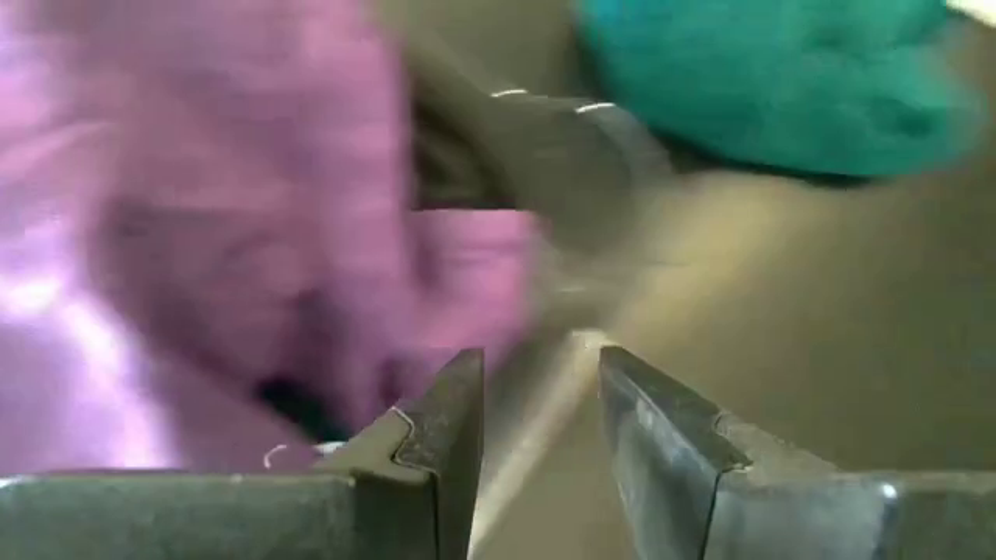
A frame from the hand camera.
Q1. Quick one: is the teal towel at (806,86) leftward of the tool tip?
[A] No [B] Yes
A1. [A]

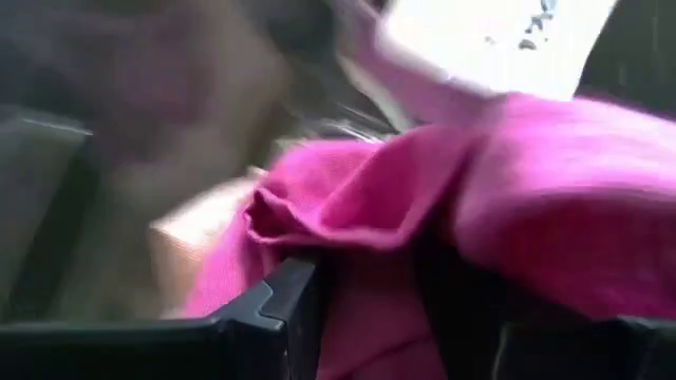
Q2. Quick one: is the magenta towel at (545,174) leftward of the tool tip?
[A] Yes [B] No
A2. [B]

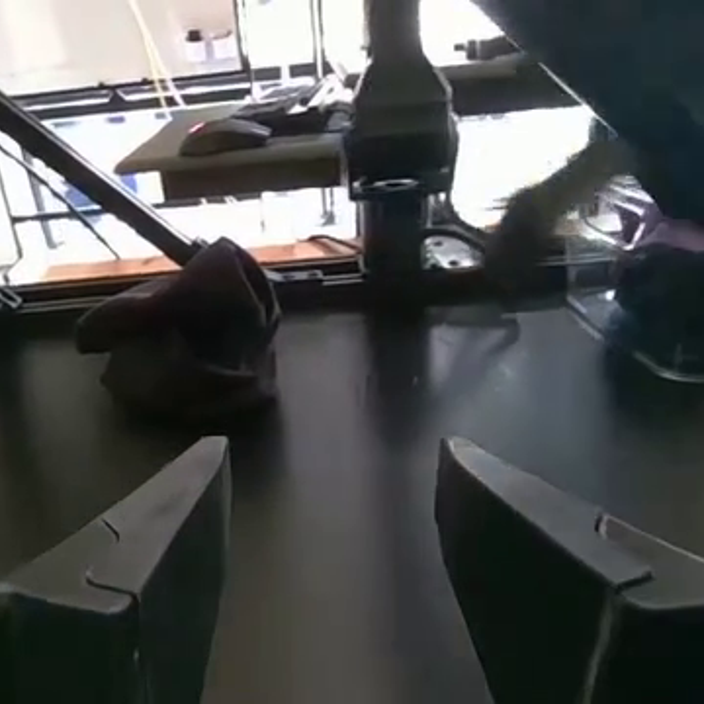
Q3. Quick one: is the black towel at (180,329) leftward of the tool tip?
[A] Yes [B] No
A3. [A]

